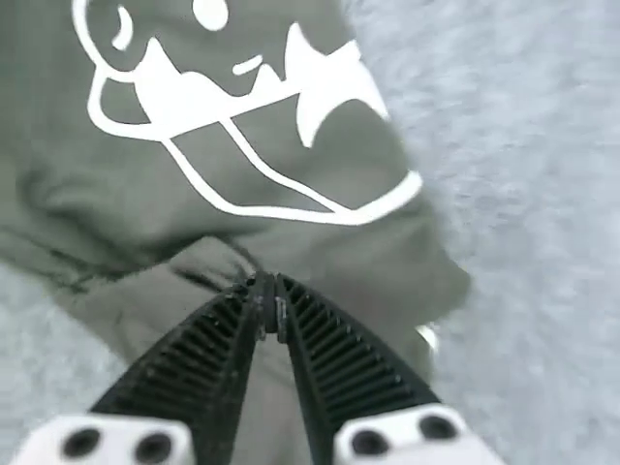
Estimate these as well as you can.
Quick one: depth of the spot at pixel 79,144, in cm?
about 15 cm
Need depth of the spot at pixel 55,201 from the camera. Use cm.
about 15 cm
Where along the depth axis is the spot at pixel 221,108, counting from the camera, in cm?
about 15 cm
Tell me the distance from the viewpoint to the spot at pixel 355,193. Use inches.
about 7 in
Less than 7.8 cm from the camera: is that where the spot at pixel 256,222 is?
no
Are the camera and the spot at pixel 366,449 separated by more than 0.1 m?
no
